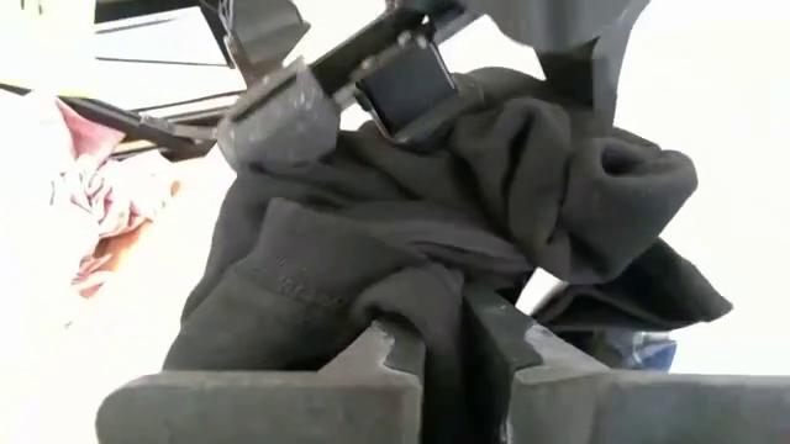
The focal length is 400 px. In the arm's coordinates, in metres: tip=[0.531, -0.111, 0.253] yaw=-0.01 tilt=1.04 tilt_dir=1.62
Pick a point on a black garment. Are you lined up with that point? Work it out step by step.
Black garment: at (431, 290)
Going straight down, the gripper lands at: (437, 291)
Offset right in the picture ≈ -0.002 m
Offset up in the picture ≈ -0.012 m
Picture right, in the arm's axes = (cos(yaw), sin(yaw)) = (cos(-0.01), sin(-0.01)) = (1.000, -0.010)
Picture up, in the arm's axes = (-sin(yaw), cos(yaw)) = (0.010, 1.000)
Move = offset right × picture right + offset up × picture up = -0.002 × (1.000, -0.010) + (-0.012) × (0.010, 1.000) = (-0.002, -0.012) m
Goal = tip + move = (0.531, -0.111) + (-0.002, -0.012) = (0.529, -0.123) m
Length of the move = √((-0.002)² + (-0.012)²) = 0.012 m
Lined up (within 0.02 m)? 0.012 < 0.02, so yes
